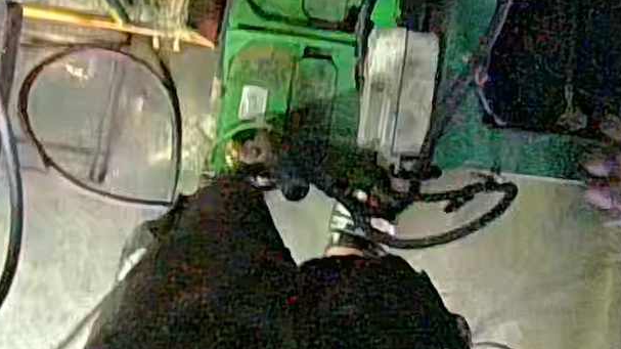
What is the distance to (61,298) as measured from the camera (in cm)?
135.1

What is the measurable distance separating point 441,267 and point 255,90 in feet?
2.46

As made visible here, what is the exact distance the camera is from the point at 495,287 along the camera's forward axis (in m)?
1.35

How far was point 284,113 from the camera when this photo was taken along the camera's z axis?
704 mm

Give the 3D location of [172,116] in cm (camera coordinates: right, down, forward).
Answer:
(-24.0, -10.7, 127.9)

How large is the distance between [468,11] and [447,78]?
0.06 meters

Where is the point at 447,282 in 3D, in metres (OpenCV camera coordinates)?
(0.266, 0.205, 1.341)

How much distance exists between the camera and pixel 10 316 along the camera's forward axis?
1.32m

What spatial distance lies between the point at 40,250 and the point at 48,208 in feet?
0.24

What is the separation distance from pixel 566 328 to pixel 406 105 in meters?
1.15

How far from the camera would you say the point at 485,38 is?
52.6 cm

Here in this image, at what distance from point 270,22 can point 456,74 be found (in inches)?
8.86

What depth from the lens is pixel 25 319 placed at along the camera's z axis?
133.2cm

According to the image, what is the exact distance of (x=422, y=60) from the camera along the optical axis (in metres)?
0.55

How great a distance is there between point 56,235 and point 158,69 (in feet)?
1.15

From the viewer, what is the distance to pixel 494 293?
4.417 feet

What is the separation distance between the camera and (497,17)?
1.718 feet

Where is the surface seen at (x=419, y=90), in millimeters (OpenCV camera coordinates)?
(89, -68, 552)
